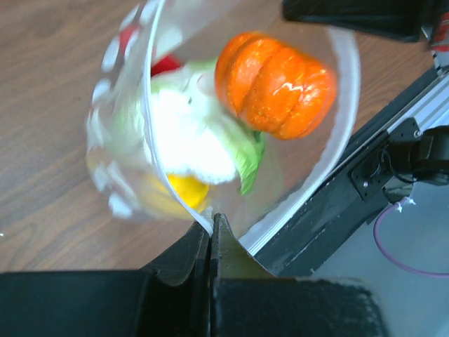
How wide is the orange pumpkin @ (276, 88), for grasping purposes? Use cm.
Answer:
5.1
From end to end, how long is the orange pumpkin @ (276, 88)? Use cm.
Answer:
7.4
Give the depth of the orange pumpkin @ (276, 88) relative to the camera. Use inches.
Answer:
5.9
